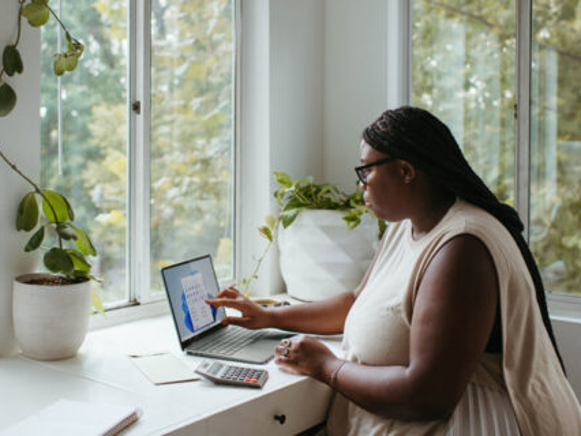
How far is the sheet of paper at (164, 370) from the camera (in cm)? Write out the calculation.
Endpoints: (128, 356), (200, 379)
Physical size ≈ 18.8 cm
Apparent size = √((200 − 128)² + (379 − 356)²) = 76 px
Focal length ≈ 570 px
Distance = focal length × physical size ÷ apparent size = 570 × 18.8 ÷ 76 = 141.0 cm
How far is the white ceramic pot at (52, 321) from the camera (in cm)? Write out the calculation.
Endpoints: (50, 273), (50, 360)
Physical size ≈ 22.6 cm
Apparent size = 360 − 273 = 87 px
Distance = focal length × physical size ÷ apparent size = 570 × 22.6 ÷ 87 = 148.1 cm
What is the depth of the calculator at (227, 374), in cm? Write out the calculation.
Endpoints: (196, 367), (267, 381)
Physical size ≈ 17.1 cm
Apparent size = √((267 − 196)² + (381 − 367)²) = 72 px
Distance = focal length × physical size ÷ apparent size = 570 × 17.1 ÷ 72 = 135.4 cm
